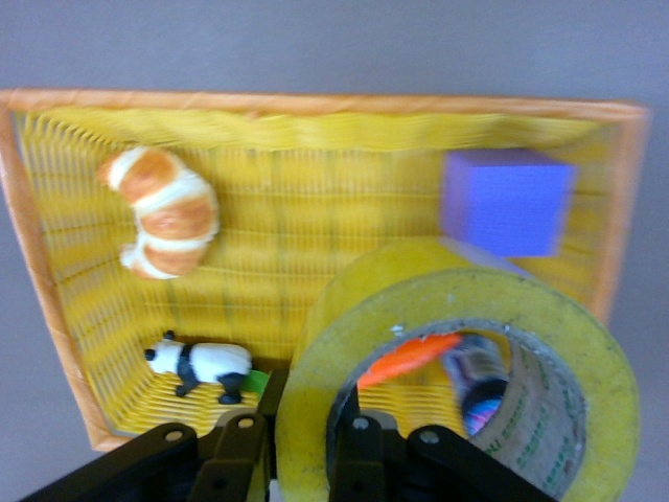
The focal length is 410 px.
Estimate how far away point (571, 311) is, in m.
0.110
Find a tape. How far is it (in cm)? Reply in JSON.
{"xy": [460, 378], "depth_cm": 31.7}
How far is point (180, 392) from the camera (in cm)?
35.7
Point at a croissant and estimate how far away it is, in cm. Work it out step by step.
Position in the image: (168, 212)
Edges: (147, 147), (181, 275)
Size in pixels = √((181 - 147)² + (275 - 147)²) = 132 px
True size ≈ 9.4 cm
Distance from the camera = focal length × true size / size in pixels = 410 × 9.4 / 132 = 29.2 cm
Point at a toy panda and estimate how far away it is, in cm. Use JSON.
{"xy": [200, 364], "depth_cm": 34.1}
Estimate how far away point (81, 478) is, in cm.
9.2
